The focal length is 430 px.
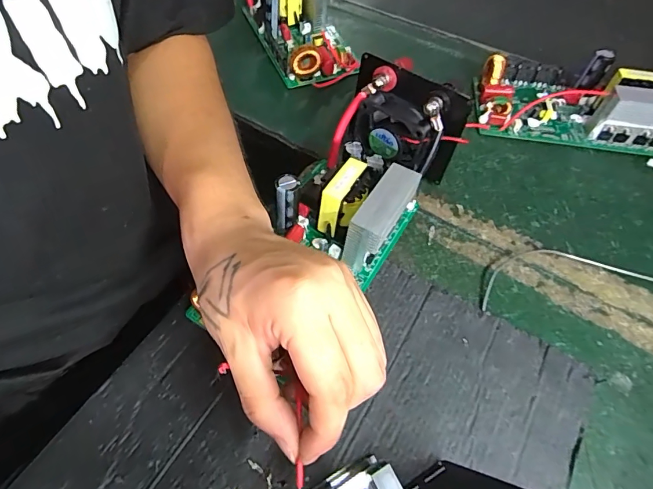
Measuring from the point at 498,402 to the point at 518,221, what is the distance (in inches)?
6.17

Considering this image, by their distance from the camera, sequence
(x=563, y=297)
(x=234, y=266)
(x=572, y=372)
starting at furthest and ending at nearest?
(x=563, y=297) > (x=572, y=372) > (x=234, y=266)

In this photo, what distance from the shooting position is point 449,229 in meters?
0.366

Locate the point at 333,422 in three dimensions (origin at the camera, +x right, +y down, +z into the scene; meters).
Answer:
(0.002, 0.080, 0.202)

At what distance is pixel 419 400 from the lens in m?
0.286

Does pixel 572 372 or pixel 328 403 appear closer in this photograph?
pixel 328 403

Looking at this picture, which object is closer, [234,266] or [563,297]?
[234,266]

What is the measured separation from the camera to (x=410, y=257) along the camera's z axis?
0.348 meters

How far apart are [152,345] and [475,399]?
21.2cm

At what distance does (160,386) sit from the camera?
0.272 m

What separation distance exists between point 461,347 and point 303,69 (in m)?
0.318

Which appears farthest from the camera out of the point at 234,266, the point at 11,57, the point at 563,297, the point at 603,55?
the point at 603,55

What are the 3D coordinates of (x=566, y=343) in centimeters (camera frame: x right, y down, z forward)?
(15.8, 6.5, 31.5)

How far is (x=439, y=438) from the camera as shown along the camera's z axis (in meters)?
0.274

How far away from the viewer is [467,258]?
35.3 cm

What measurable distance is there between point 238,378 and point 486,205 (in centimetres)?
26.7

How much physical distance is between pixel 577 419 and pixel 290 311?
204 millimetres

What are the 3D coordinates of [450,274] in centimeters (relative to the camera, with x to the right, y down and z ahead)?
(9.3, 2.2, 34.5)

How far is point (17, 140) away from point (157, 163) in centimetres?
11.3

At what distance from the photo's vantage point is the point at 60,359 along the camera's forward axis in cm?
27.7

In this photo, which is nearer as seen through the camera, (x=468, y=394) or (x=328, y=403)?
(x=328, y=403)

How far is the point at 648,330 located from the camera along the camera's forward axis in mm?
331

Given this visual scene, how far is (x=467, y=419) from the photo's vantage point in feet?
0.922
